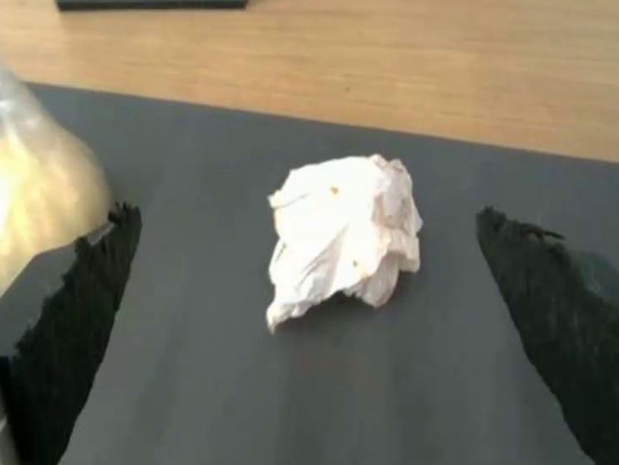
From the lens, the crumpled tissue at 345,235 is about 177 millimetres away.
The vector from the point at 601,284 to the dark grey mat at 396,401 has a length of 104 millimetres.
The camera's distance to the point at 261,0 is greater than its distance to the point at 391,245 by 213 millimetres.
